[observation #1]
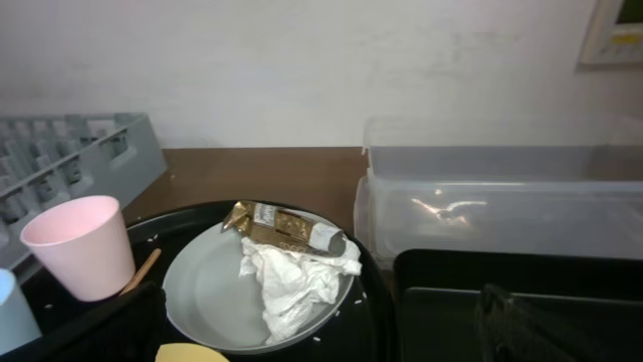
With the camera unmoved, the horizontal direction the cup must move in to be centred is right.
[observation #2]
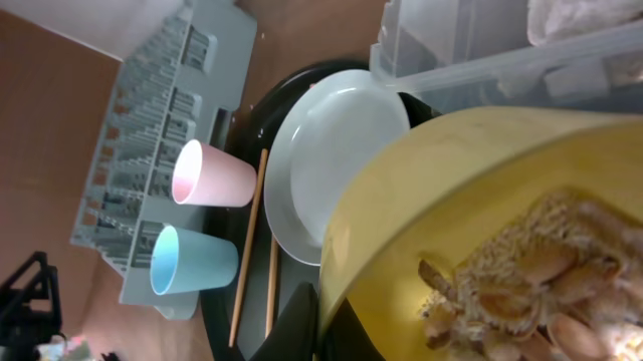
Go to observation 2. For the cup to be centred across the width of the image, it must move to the right.
